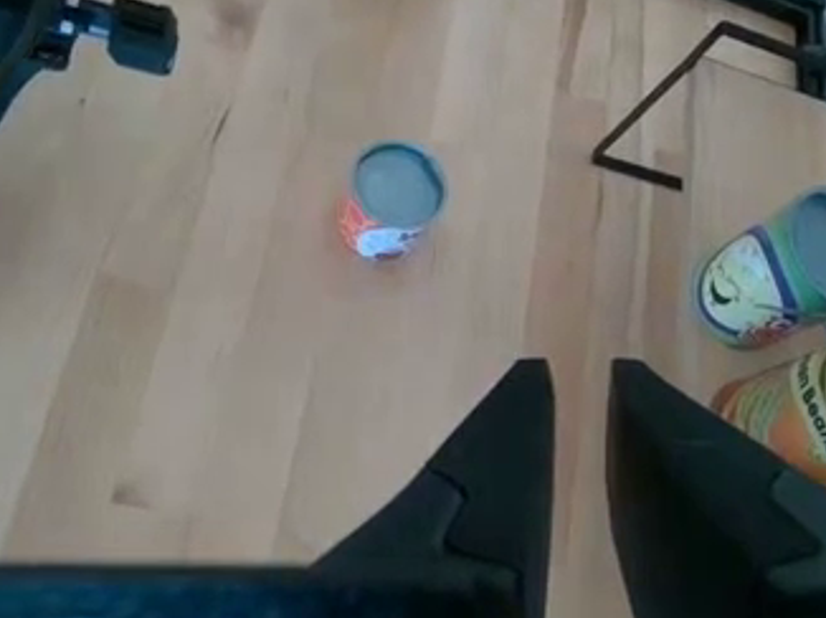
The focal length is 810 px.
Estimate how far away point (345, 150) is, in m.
0.593
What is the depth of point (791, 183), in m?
0.518
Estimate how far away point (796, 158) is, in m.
0.527
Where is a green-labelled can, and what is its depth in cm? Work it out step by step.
Location: (801, 269)
Edge pixels: (772, 218), (810, 323)
Apparent size = √((810 - 772)² + (323 - 218)²) = 112 px
True size ≈ 5.6 cm
Distance from the camera = focal length · true size / apparent size = 810 · 5.6 / 112 = 40.5 cm
